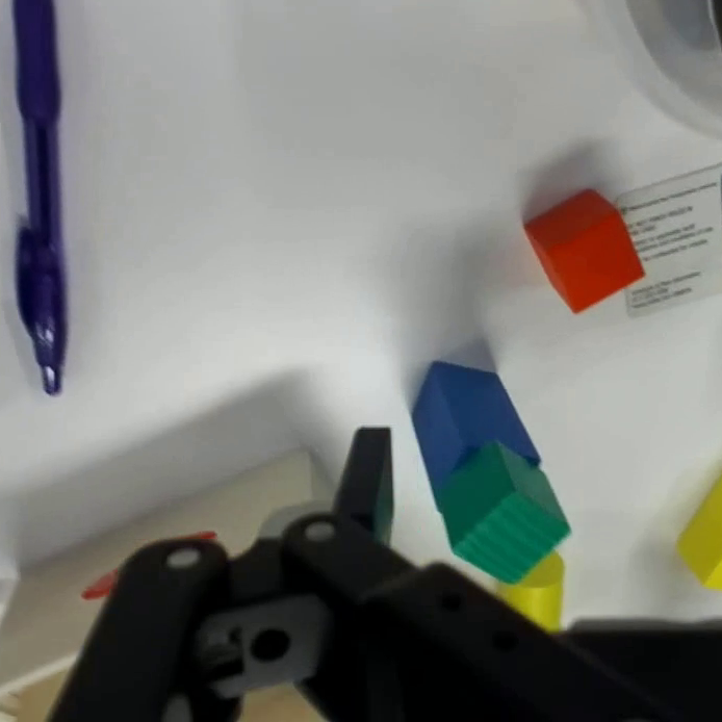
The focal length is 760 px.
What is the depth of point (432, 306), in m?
0.29
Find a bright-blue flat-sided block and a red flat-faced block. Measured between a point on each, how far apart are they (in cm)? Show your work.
Bright-blue flat-sided block: at (466, 416), depth ≈ 27.8 cm
Red flat-faced block: at (577, 234), depth ≈ 26.2 cm
Difference in the image plane ≈ 7.4 cm
Depth difference = 27.8 - 26.2 = 1.6 cm
Total distance = sqrt(difference in the image plane^2 + depth difference^2) = sqrt(7.4^2 + 1.6^2) = 7.6 cm
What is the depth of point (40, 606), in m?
0.30
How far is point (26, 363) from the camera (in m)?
0.28
